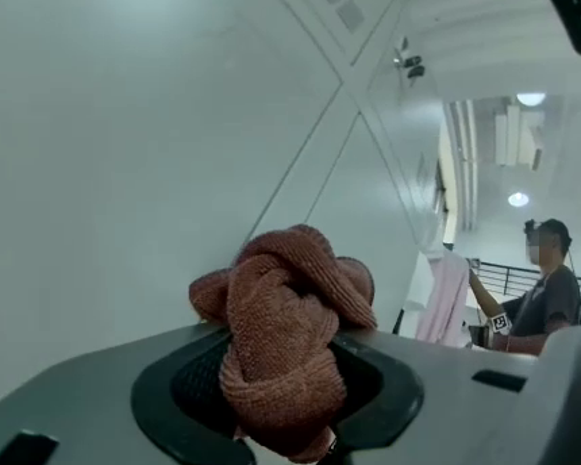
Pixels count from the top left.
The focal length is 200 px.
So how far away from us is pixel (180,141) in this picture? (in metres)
In camera coordinates, pixel (180,141) has a depth of 0.075 metres.

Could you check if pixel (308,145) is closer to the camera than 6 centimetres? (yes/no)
No.

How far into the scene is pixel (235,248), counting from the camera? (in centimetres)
The camera is separated from pixel (235,248) by 10.2 centimetres.

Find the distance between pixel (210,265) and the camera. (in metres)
Pixel (210,265) sits 0.093 metres from the camera.

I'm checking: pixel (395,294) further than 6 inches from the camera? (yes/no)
Yes.

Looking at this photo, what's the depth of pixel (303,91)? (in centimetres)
Along the camera's viewing axis, pixel (303,91) is 11.7 centimetres out.

